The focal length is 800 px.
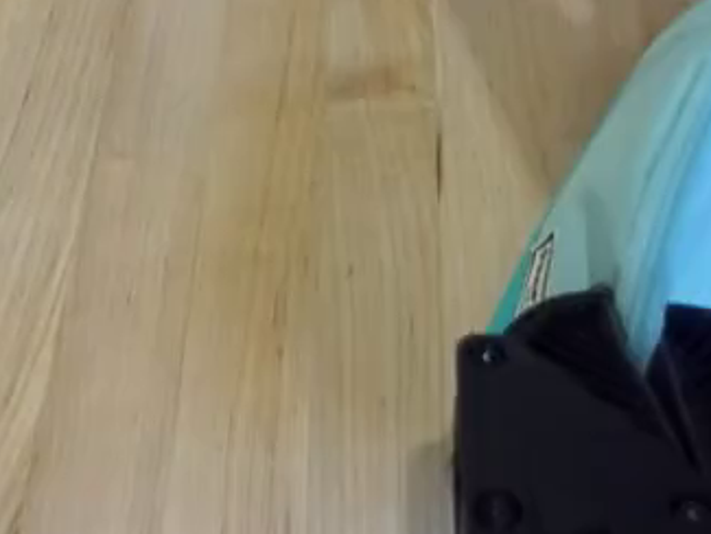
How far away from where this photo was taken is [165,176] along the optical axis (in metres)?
0.326

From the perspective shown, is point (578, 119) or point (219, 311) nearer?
point (219, 311)

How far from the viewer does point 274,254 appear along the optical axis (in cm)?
30.6

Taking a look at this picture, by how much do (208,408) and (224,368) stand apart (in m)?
0.014

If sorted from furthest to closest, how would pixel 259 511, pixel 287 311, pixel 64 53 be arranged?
1. pixel 64 53
2. pixel 287 311
3. pixel 259 511

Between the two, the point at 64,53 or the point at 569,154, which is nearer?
the point at 569,154

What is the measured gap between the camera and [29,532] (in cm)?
27.2

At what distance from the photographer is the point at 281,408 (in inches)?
11.04

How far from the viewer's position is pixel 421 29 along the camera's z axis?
1.140 feet

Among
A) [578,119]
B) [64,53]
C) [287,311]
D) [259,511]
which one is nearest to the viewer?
[259,511]

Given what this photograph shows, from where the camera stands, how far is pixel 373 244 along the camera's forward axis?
11.97 inches

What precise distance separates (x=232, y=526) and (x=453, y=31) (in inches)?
8.63

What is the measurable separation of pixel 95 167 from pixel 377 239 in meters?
0.118

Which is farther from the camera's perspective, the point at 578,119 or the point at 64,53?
the point at 64,53

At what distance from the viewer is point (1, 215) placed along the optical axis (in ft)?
1.066

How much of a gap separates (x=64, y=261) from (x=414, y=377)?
140 millimetres

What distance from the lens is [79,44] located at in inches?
14.13

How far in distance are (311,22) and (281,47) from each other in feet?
0.060

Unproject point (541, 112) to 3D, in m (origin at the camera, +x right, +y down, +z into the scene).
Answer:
(0.077, -0.064, 0.323)

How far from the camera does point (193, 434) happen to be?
11.02 inches

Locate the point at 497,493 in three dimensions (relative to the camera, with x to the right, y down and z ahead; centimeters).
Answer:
(1.9, 3.0, 10.6)

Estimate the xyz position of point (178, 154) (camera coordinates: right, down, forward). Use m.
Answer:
(-0.071, -0.046, 0.330)

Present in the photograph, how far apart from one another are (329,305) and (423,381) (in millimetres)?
45
